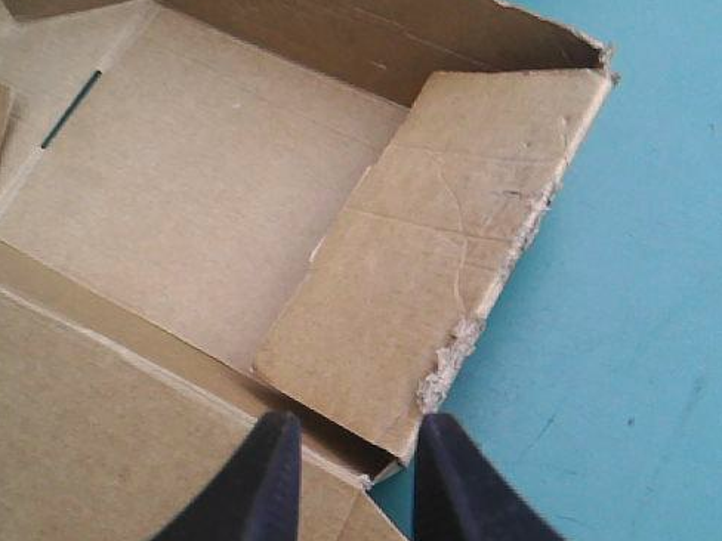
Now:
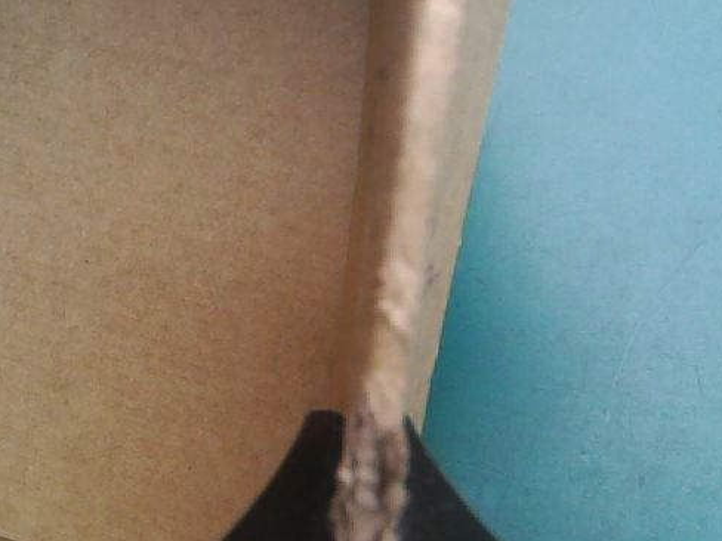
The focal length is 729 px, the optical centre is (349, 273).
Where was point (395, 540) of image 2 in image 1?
on the gripper
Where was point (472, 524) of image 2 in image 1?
on the gripper
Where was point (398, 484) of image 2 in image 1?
on the gripper
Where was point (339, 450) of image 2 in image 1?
on the gripper
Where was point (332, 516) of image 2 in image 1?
on the gripper
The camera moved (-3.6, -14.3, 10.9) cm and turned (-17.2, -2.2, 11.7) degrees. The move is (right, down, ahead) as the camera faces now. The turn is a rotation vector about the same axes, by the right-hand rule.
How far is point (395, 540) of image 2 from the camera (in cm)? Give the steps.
Match in image 1: it moves with the camera, so can't triangulate
Estimated depth ≈ 8.1 cm
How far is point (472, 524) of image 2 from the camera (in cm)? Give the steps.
Match in image 1: it moves with the camera, so can't triangulate
Estimated depth ≈ 8.5 cm
